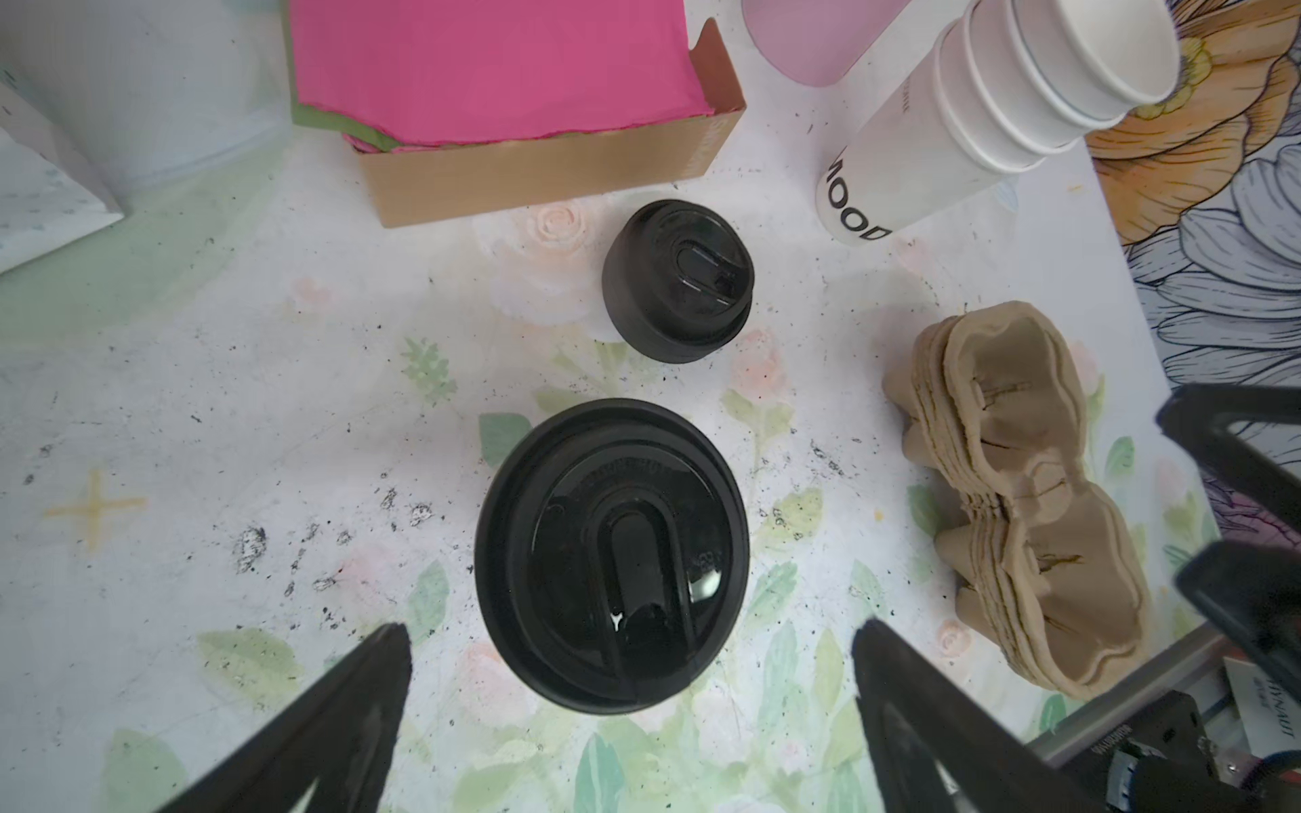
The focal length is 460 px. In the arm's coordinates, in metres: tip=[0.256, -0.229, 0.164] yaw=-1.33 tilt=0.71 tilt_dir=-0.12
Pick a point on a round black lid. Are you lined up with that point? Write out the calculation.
Round black lid: at (612, 557)
Going straight down, the gripper lands at: (603, 612)
Offset right in the picture ≈ 0.002 m
Offset up in the picture ≈ 0.014 m
Picture right, in the arm's axes = (cos(yaw), sin(yaw)) = (cos(-1.33), sin(-1.33)) = (0.238, -0.971)
Picture up, in the arm's axes = (-sin(yaw), cos(yaw)) = (0.971, 0.238)
Move = offset right · picture right + offset up · picture up = 0.002 · (0.238, -0.971) + 0.014 · (0.971, 0.238) = (0.014, 0.001) m
Goal = tip + move = (0.256, -0.229) + (0.014, 0.001) = (0.270, -0.228) m
Length of the move = √(0.014² + 0.001²) = 0.014 m
Lined up (within 0.02 m)? 0.014 < 0.02, so yes
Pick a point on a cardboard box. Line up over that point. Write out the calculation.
Cardboard box: at (549, 169)
Going straight down, the gripper lands at: (603, 612)
Offset right in the picture ≈ -0.009 m
Offset up in the picture ≈ 0.189 m
Picture right, in the arm's axes = (cos(yaw), sin(yaw)) = (cos(-1.33), sin(-1.33)) = (0.238, -0.971)
Picture up, in the arm's axes = (-sin(yaw), cos(yaw)) = (0.971, 0.238)
Move = offset right · picture right + offset up · picture up = -0.009 · (0.238, -0.971) + 0.189 · (0.971, 0.238) = (0.181, 0.054) m
Goal = tip + move = (0.256, -0.229) + (0.181, 0.054) = (0.437, -0.175) m
Length of the move = √(0.181² + 0.054²) = 0.189 m
Already lined up (within 0.02 m)? 0.189 ≥ 0.02, so no
